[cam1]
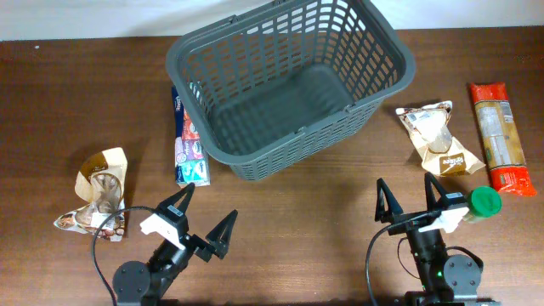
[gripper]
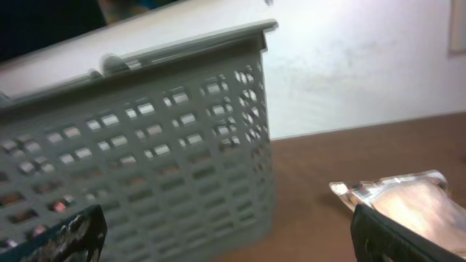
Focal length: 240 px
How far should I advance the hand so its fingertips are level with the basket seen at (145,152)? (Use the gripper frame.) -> approximately 0.128 meters
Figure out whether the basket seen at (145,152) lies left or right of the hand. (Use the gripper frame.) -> left
